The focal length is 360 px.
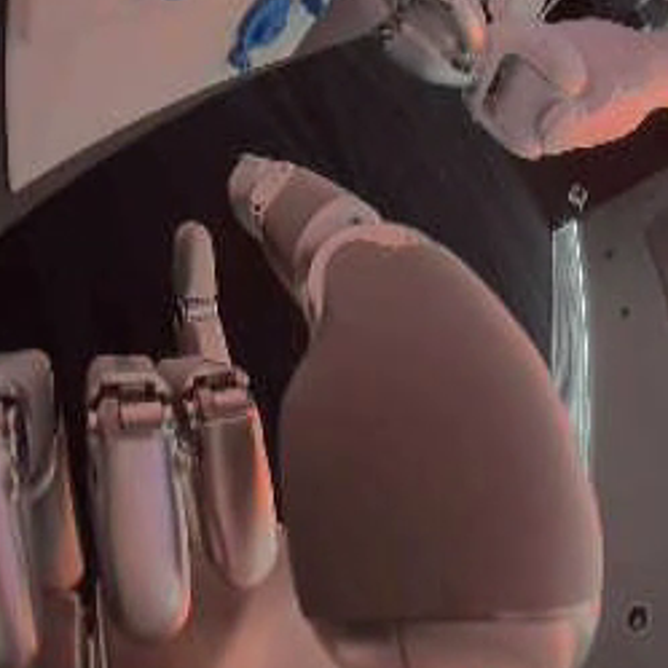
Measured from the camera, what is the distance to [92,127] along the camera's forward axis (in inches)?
8.38

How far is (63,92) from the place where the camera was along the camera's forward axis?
0.514ft

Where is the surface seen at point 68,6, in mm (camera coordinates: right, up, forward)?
(-116, 120, 107)

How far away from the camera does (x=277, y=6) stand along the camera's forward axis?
0.274 meters

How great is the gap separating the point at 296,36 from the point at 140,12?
301 millimetres

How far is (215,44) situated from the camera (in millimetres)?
270

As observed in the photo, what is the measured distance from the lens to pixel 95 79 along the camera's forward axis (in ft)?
0.570

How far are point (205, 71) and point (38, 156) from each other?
17.5 cm

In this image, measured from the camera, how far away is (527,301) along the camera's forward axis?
1895 millimetres

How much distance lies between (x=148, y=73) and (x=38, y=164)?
0.100m

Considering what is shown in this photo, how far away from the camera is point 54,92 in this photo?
0.495ft

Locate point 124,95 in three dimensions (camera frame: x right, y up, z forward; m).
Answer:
(-0.154, 0.146, 0.219)

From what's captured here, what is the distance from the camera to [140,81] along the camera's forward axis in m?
0.223

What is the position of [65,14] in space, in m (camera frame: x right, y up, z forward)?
(-0.119, 0.119, 0.110)

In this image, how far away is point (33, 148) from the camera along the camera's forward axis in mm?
169
